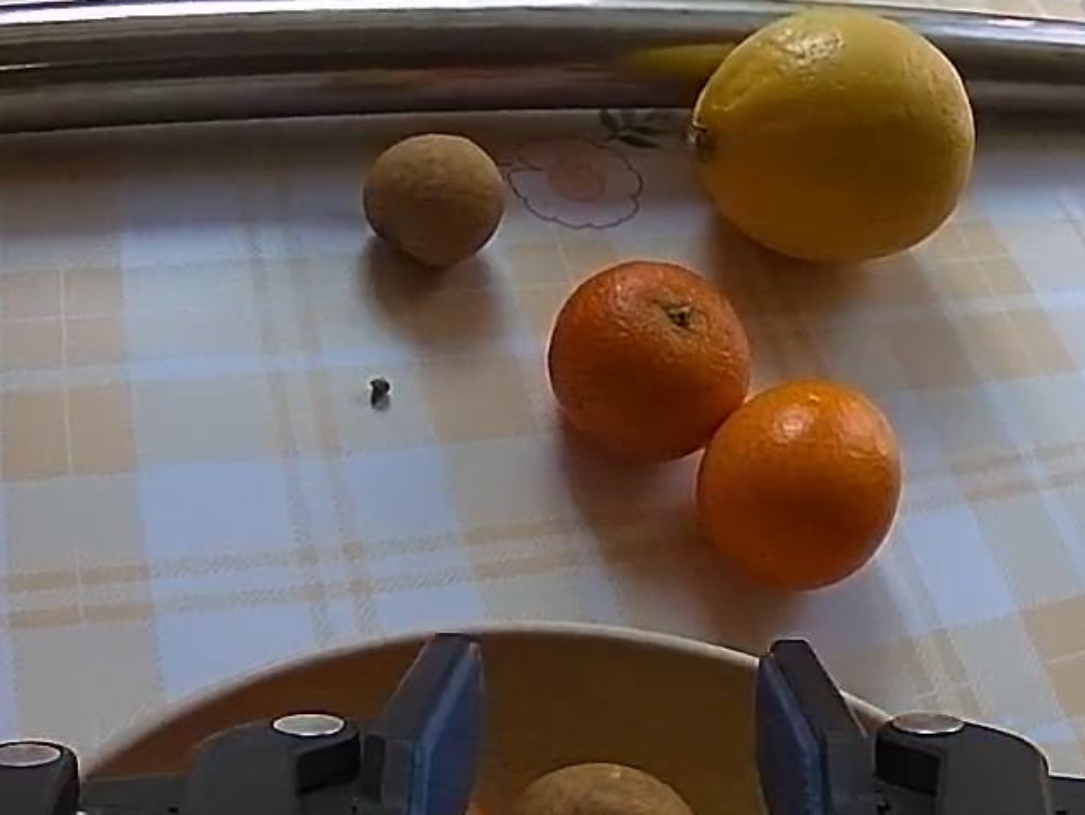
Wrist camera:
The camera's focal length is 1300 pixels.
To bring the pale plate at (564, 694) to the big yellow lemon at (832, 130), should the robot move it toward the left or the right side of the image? right
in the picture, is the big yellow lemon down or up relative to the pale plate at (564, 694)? up
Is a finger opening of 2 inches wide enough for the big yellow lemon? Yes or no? No
